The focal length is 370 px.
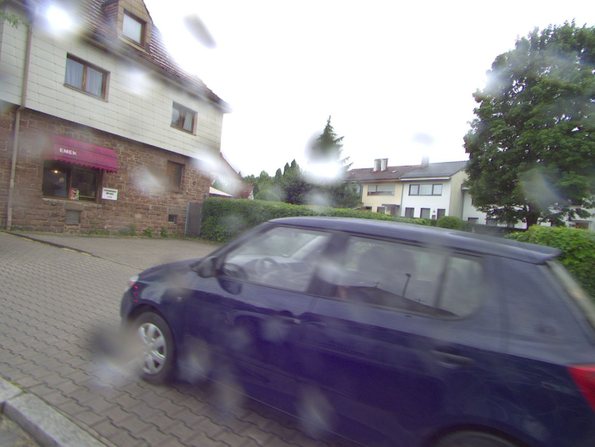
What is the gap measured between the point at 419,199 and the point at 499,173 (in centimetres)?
1778

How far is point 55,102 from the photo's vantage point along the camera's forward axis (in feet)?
40.5

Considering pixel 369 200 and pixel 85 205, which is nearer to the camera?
pixel 85 205

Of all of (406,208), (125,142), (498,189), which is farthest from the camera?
(406,208)

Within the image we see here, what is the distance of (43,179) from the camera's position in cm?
1255

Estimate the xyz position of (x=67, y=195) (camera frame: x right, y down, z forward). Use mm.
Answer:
(-8340, -959, 13350)

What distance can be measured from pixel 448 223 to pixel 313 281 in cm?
2064

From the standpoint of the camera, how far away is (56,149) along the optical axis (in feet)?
39.4

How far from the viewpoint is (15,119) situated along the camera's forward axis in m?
11.5

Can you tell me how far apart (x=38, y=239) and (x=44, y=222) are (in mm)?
2867

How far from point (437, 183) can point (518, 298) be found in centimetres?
4245

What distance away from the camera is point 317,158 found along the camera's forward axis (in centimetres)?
2797

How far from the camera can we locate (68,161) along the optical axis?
12.3 m

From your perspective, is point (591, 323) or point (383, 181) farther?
point (383, 181)

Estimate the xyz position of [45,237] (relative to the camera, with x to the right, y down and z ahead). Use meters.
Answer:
(-7.46, 0.42, 10.86)

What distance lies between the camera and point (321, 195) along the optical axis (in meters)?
23.0

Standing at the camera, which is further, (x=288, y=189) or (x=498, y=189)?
(x=498, y=189)

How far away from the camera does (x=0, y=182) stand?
37.2ft

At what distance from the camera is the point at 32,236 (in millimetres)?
10651

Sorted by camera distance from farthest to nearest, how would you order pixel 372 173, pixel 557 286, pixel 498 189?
pixel 372 173 > pixel 498 189 > pixel 557 286

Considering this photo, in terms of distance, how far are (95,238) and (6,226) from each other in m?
2.47

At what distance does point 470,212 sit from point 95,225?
128ft

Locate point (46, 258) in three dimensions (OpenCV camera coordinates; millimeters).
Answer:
(-5369, 715, 7820)
